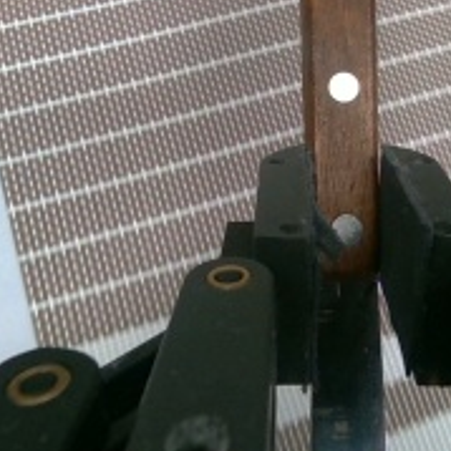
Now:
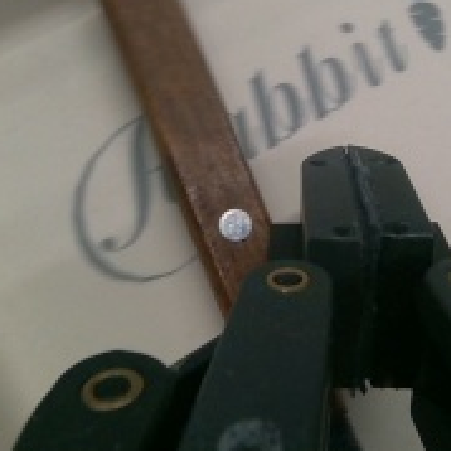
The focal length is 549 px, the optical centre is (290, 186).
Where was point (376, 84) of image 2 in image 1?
out of view
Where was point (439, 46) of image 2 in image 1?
out of view
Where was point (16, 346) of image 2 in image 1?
out of view
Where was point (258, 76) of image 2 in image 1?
out of view
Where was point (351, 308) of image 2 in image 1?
on the gripper
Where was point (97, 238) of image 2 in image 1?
out of view
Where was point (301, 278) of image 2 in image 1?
on the gripper
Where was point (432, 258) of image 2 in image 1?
on the gripper
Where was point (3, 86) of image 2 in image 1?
out of view
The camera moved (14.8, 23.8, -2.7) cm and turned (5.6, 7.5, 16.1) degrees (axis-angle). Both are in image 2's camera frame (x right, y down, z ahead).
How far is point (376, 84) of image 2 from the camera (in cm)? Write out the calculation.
Match in image 1: out of view, so can't triangulate
Depth ≈ 12.7 cm
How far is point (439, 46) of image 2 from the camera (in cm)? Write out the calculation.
Match in image 1: out of view, so can't triangulate
Depth ≈ 13.4 cm
